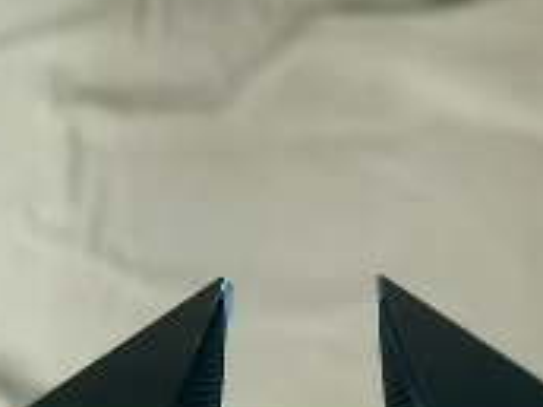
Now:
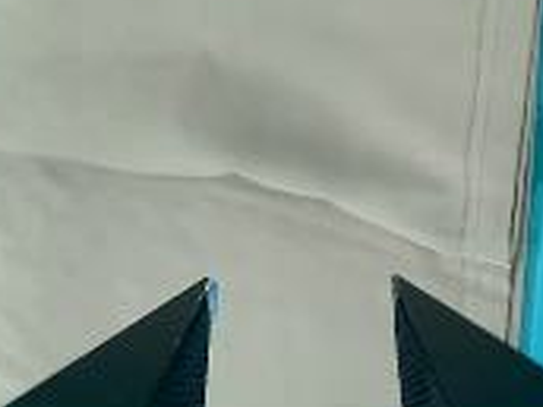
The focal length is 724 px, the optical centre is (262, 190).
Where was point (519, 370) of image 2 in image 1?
on the gripper
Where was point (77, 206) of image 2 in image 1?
[202, 217]
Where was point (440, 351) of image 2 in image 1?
on the gripper
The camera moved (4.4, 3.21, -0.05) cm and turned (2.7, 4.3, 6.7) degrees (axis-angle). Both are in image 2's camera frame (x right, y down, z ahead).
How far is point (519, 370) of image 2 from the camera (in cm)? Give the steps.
Match in image 1: it moves with the camera, so can't triangulate
Depth by eye ≈ 12.1 cm
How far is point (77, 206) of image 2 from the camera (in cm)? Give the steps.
Match in image 1: (202, 217)
Lens distortion: small
Corrected for the turn = (202, 217) rotated by (-2.7, -4.3, -6.7) degrees = (152, 262)
Disparity in x = 152 - 77 = 75 px
Pixels from centre = 152 - 262 = -110 px
Depth = (focal length * move right - pixels from centre * move ahead) / disparity = (724 * 4.4 - (-110) * (-0.05)) / 75 = (3185.6 - 5.5) / 75 = 3180.1 / 75 = 42.4 cm
